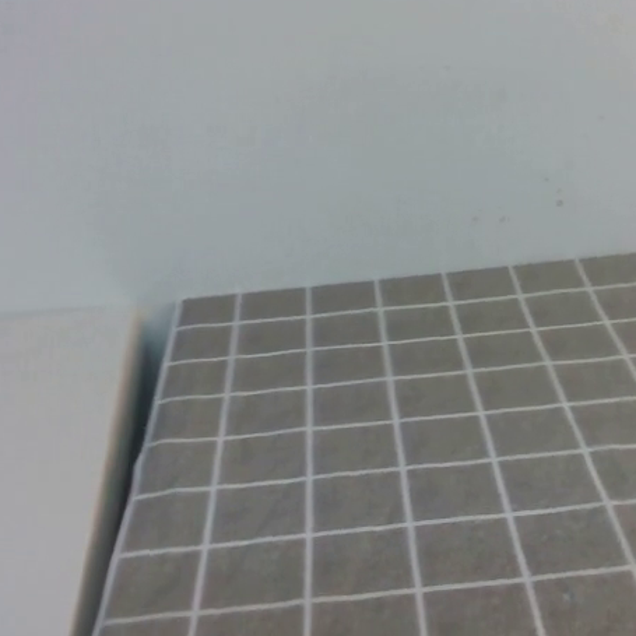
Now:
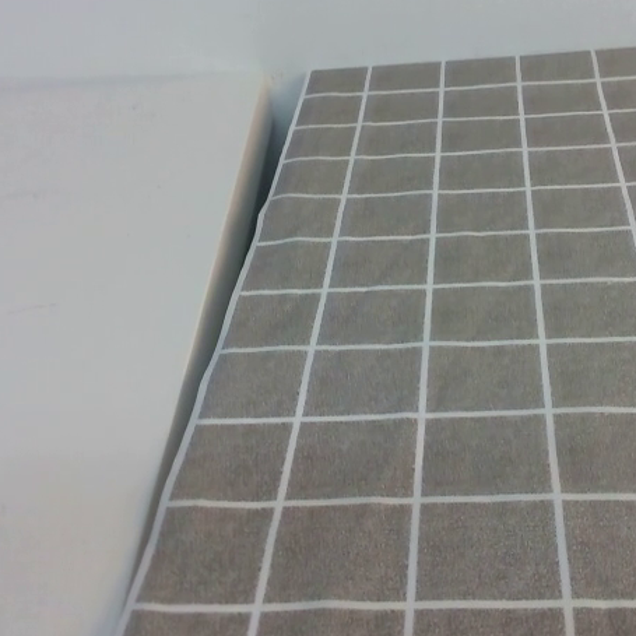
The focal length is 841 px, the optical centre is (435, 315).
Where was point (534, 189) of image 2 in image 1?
[402, 421]
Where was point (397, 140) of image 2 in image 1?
[270, 373]
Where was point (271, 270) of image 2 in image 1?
[151, 527]
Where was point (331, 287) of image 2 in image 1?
[213, 542]
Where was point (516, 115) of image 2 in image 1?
[380, 341]
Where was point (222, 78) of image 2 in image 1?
[93, 312]
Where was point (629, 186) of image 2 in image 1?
[487, 415]
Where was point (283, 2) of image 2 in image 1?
[153, 242]
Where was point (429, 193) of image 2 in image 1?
[304, 430]
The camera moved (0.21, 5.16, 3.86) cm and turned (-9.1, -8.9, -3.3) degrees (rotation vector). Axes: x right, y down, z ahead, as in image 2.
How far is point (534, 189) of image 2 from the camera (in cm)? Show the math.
Match in image 1: (402, 421)
Lens distortion: small
Without the rotation = (402, 421) rotated by (9.1, 8.9, 3.3) degrees = (531, 289)
Disparity in y = 289 − 189 = 100 px
Pixels from centre = 289 − 315 = -26 px
Depth = (focal length × move down − pixels from centre × move ahead) / disparity = (841 × 5.16 − (-26) × 3.86) / 100 = (4339.56 − (-100.36)) / 100 = 4439.92 / 100 = 44.4 cm
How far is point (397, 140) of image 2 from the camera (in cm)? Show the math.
Match in image 1: (270, 373)
Lens distortion: small
Without the rotation = (270, 373) rotated by (9.1, 8.9, 3.3) degrees = (403, 233)
Disparity in y = 233 − 140 = 93 px
Pixels from centre = 233 − 315 = -82 px
Depth = (focal length × move down − pixels from centre × move ahead) / disparity = (841 × 5.16 − (-82) × 3.86) / 93 = (4339.56 − (-316.52)) / 93 = 4656.08 / 93 = 50.1 cm
